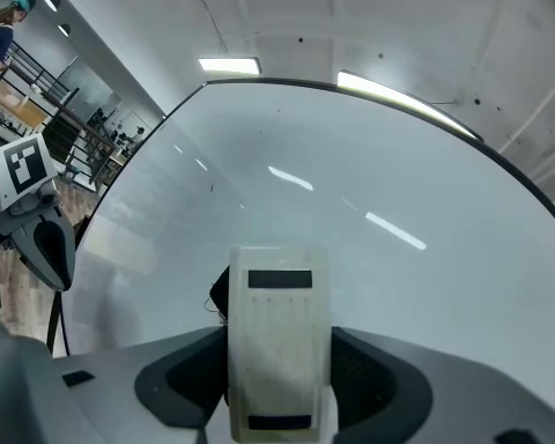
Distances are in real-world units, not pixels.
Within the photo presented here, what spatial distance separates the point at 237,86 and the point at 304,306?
0.514m

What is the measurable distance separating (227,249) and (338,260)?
0.402ft

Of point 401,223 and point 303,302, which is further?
point 401,223

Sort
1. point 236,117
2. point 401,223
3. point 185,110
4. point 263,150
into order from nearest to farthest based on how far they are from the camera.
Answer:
point 401,223
point 263,150
point 236,117
point 185,110

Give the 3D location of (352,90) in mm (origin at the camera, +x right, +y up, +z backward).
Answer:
(127, 231, -259)

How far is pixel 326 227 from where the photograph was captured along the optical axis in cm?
17.5

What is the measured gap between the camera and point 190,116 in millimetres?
397

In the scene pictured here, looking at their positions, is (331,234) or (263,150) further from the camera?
(263,150)

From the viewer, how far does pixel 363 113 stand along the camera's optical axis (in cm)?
22.9

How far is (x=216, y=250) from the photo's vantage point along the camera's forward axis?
0.656 ft

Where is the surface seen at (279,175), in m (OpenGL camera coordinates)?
(0.002, 0.059, -0.220)

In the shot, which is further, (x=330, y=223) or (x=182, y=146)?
(x=182, y=146)

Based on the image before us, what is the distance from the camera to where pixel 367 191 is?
178 millimetres

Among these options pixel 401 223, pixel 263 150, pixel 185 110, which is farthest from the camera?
pixel 185 110

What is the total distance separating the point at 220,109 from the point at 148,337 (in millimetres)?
448

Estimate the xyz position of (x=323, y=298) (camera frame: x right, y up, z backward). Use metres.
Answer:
(0.023, -0.037, -0.079)

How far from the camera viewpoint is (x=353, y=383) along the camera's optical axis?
0.054 meters

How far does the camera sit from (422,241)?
0.141 meters

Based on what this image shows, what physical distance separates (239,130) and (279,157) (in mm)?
115

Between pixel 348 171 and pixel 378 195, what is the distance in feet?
0.148

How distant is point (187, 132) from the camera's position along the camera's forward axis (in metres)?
0.356

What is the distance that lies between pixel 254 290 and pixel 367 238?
126mm

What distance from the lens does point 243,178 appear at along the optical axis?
0.236 meters
